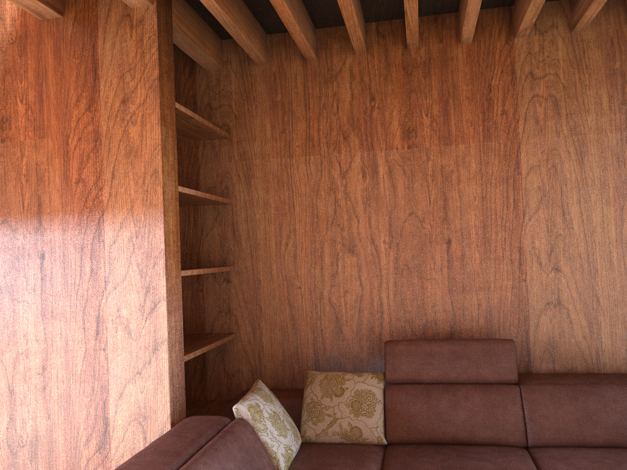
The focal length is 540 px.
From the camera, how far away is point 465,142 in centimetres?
287

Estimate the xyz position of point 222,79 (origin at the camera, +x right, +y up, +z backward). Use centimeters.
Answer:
(-57, 91, -313)

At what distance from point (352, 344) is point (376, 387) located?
1.17 ft

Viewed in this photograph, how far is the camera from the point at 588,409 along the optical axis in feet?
7.95

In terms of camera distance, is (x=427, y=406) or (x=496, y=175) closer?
(x=427, y=406)

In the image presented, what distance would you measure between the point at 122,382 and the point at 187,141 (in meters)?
1.46

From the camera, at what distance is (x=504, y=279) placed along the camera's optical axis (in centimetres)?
282

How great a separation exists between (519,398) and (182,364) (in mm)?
1543

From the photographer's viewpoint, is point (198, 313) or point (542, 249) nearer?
point (542, 249)

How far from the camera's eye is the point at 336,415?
101 inches

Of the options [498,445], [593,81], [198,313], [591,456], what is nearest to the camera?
[591,456]

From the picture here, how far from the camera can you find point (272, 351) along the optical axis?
304 centimetres

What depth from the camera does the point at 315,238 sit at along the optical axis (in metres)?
3.01

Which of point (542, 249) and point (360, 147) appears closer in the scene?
point (542, 249)

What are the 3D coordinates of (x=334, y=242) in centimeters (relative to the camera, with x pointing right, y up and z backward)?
(6, -2, -299)

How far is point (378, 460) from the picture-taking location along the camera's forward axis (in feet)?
7.74

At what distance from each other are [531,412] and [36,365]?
2.21 metres

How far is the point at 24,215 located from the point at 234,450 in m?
1.38

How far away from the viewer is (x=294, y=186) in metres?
3.04

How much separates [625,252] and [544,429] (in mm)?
991

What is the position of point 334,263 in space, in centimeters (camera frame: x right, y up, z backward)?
(7, -14, -299)

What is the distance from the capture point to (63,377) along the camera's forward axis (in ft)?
7.67

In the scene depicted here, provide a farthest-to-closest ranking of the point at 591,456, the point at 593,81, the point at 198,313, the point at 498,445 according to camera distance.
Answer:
the point at 198,313
the point at 593,81
the point at 498,445
the point at 591,456
